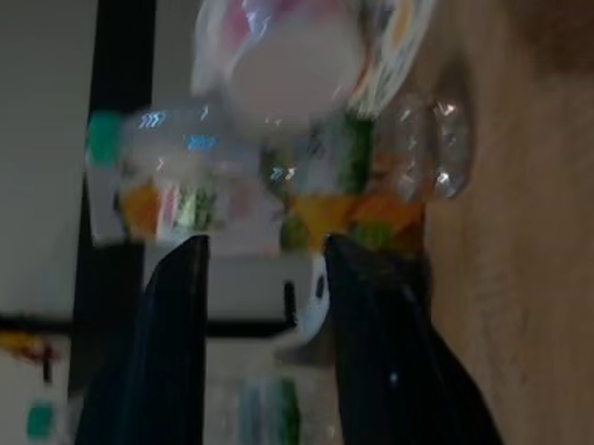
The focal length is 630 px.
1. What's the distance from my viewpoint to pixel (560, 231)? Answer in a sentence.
Along the camera's viewing axis, pixel (560, 231) is 270 mm out.
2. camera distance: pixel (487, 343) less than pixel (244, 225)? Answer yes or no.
yes
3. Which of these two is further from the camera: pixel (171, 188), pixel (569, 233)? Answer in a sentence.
Of pixel (171, 188) and pixel (569, 233), the one farther from the camera is pixel (171, 188).
